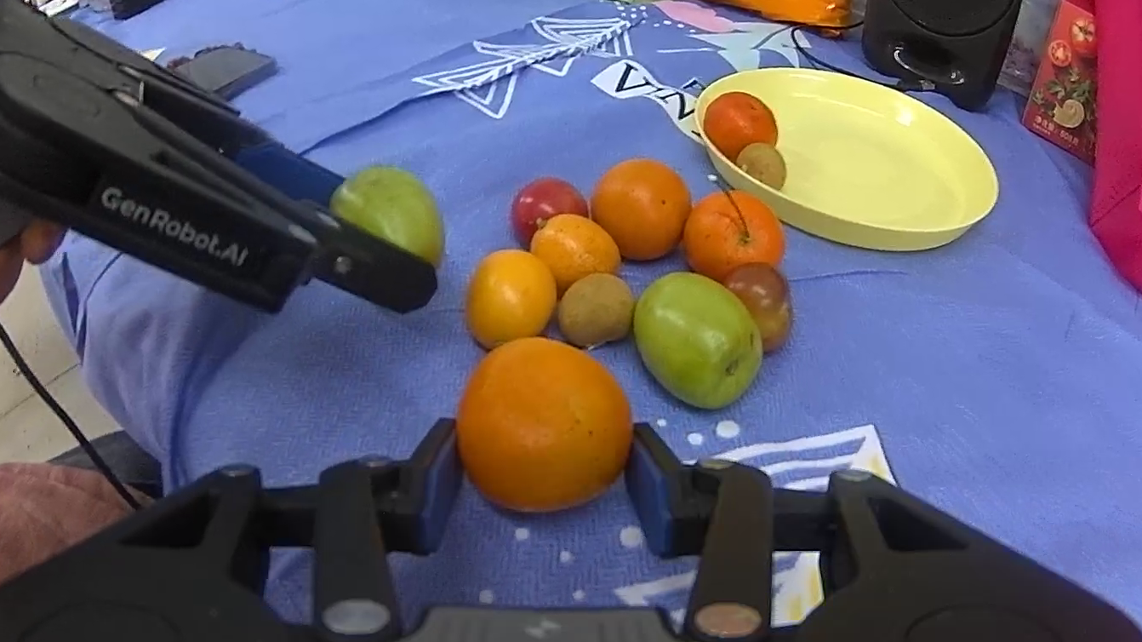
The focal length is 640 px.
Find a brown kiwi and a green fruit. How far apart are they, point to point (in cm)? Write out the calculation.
Brown kiwi: at (596, 310), depth ≈ 21.1 cm
Green fruit: at (696, 337), depth ≈ 18.3 cm
Offset in the image plane ≈ 2.8 cm
Depth offset = 21.1 - 18.3 = 2.8 cm
Total distance = √(offset in the image plane² + depth offset²) = √(2.8² + 2.8²) = 4.0 cm
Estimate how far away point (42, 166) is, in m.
0.090
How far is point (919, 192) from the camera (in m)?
0.308
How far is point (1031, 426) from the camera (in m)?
0.187
